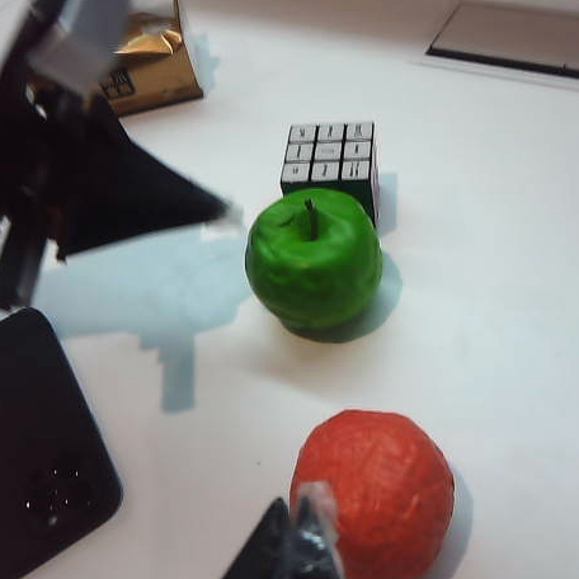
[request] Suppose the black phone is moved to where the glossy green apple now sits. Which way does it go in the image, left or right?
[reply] Right
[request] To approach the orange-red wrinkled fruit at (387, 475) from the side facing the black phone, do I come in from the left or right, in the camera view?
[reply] Left
